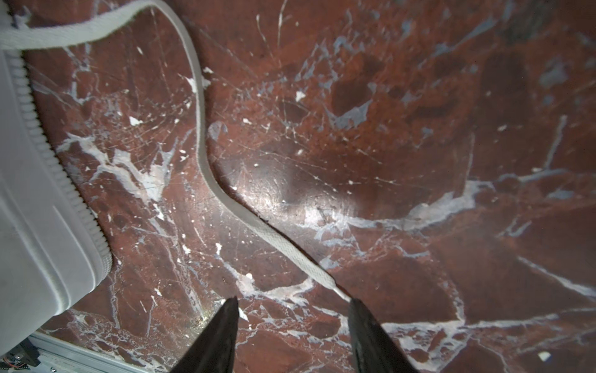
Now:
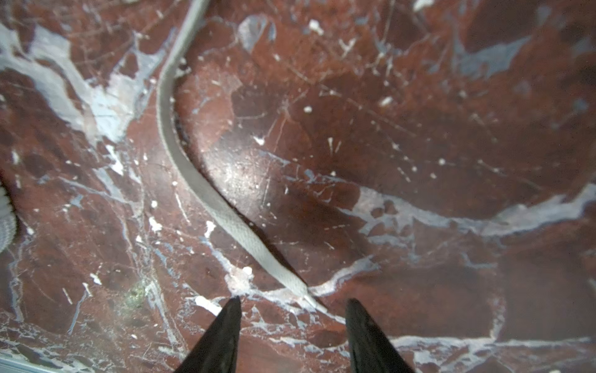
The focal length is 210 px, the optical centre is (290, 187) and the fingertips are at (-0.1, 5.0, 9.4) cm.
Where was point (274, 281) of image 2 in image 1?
[269, 283]
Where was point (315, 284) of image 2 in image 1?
[298, 283]
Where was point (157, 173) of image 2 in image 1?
[182, 216]
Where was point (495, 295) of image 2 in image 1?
[442, 279]
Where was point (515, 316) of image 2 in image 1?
[470, 297]
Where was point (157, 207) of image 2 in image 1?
[185, 237]
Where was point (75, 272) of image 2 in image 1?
[146, 288]
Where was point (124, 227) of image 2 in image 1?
[169, 253]
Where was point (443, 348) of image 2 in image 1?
[422, 333]
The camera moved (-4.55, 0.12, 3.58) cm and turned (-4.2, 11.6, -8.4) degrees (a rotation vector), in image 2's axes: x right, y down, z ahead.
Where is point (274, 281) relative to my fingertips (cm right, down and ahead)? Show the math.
Match in image 1: (269, 283)
Lens distortion: small
Without the rotation = (269, 283) rotated by (4.2, -11.6, 8.4) degrees = (213, 262)
Disparity in x = 213 - 274 = -61 px
Pixels from centre = 213 - 290 = -77 px
Depth = (focal length * move right - pixels from centre * move ahead) / disparity = (210 * (-4.55) - (-77) * 3.58) / (-61) = (-955.5 - (-275.66)) / (-61) = -679.84 / (-61) = 11.1 cm
Right of the camera ≈ -0.8 cm
Down from the camera ≈ 4.6 cm
Offset = (right, down, depth) - fingertips = (-0.8, 4.6, 11.1) - (-0.1, 5.0, 9.4) = (-0.7, -0.4, 1.7) cm
Between the fingers? no
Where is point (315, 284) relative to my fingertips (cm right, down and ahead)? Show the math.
Match in image 1: (298, 283)
Lens distortion: small
Without the rotation = (298, 283) rotated by (4.2, -11.6, 8.4) degrees = (243, 264)
Disparity in x = 243 - 315 = -72 px
Pixels from centre = 243 - 290 = -47 px
Depth = (focal length * move right - pixels from centre * move ahead) / disparity = (210 * (-4.55) - (-47) * 3.58) / (-72) = (-955.5 - (-168.26)) / (-72) = -787.24 / (-72) = 10.9 cm
Right of the camera ≈ 1.3 cm
Down from the camera ≈ 4.7 cm
Offset = (right, down, depth) - fingertips = (1.3, 4.7, 10.9) - (-0.1, 5.0, 9.4) = (1.4, -0.3, 1.5) cm
Between the fingers? maybe
